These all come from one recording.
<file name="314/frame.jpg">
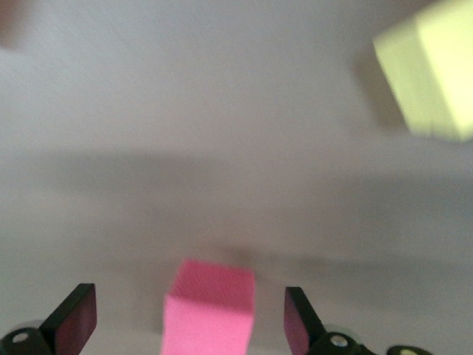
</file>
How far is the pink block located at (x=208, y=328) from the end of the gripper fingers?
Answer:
58 mm.
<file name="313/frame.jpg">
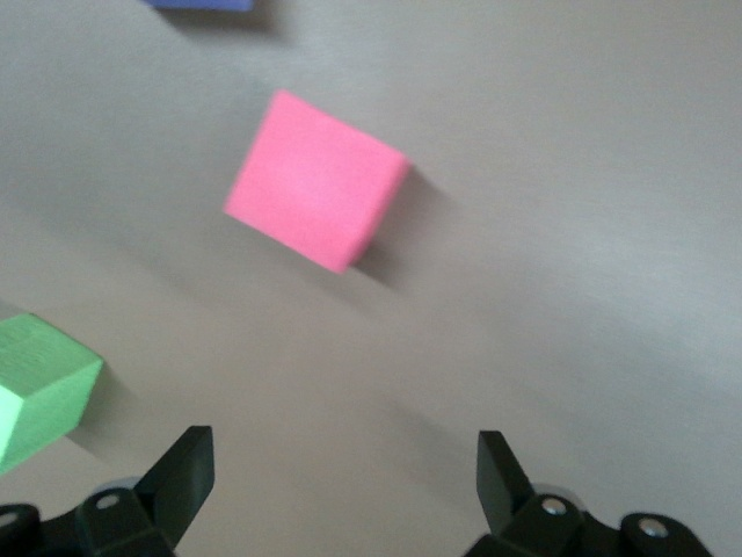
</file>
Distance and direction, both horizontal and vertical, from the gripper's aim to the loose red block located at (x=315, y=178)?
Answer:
It needs 15 mm to the left and 104 mm up.
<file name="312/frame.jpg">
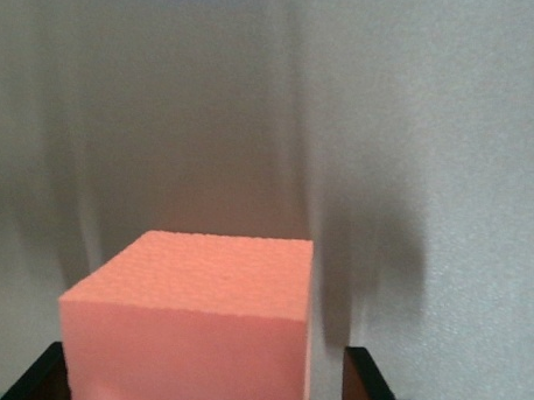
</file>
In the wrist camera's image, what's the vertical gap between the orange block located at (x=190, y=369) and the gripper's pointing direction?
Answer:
Jog 28 mm up.
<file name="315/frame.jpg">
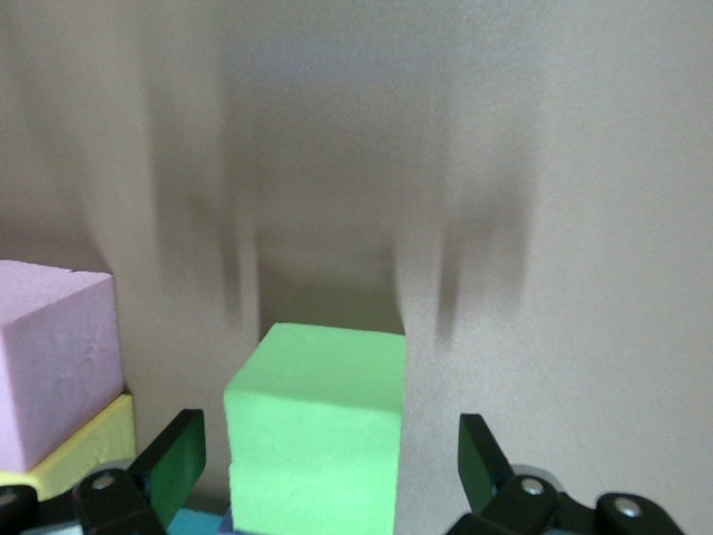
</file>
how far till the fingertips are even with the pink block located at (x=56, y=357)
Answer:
Around 13 mm to go.
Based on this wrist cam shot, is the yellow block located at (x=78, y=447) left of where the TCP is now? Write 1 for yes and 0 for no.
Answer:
1
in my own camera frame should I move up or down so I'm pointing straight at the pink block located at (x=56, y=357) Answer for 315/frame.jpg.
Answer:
Needs to go up.
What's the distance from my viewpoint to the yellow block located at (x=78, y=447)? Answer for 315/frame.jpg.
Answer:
It's about 187 mm away.
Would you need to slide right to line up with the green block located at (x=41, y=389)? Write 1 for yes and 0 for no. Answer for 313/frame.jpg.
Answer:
0
